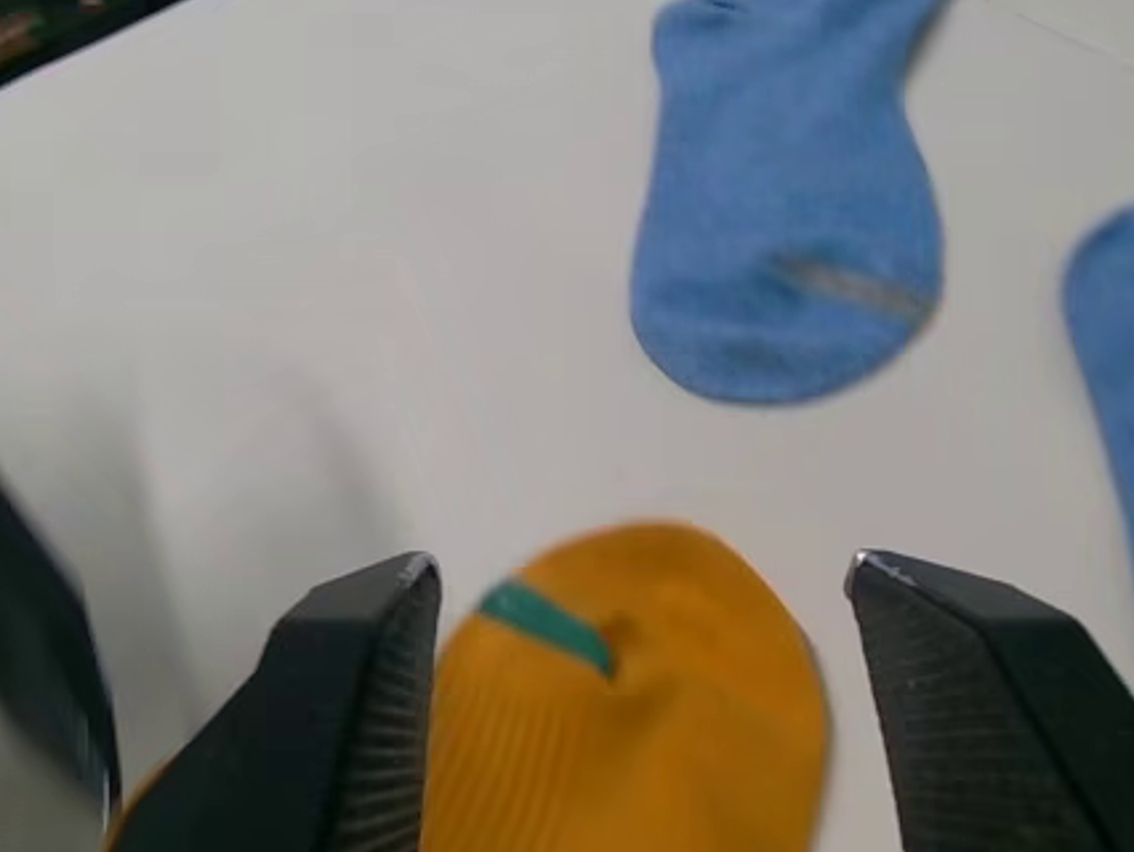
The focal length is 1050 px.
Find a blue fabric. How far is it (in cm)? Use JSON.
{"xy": [791, 243], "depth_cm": 27.1}
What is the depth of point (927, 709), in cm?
8.3
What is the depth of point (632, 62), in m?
0.378
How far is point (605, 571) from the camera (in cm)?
21.4
